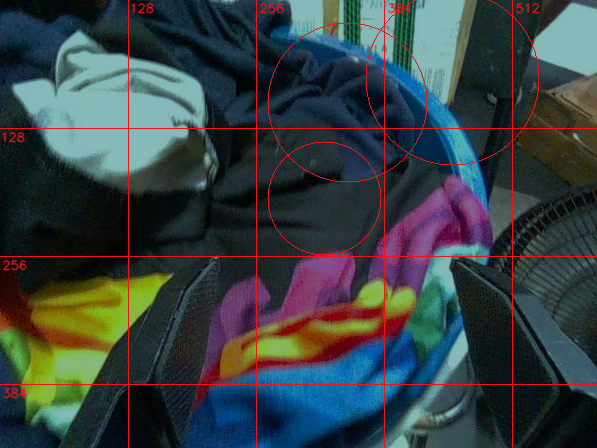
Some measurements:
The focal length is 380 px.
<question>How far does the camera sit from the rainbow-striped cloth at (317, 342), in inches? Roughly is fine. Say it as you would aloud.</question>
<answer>five inches</answer>
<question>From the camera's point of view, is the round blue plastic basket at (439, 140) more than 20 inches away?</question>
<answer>no</answer>
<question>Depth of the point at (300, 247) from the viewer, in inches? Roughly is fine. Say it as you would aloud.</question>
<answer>six inches</answer>
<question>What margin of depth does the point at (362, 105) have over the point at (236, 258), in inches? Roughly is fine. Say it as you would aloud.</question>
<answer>three inches</answer>
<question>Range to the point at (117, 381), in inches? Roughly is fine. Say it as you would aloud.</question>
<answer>three inches</answer>
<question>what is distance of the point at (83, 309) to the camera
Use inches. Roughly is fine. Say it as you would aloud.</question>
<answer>six inches</answer>
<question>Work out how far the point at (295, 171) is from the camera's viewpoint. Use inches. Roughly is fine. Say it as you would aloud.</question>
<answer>seven inches</answer>
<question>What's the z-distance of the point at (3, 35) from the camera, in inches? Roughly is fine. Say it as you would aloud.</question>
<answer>seven inches</answer>
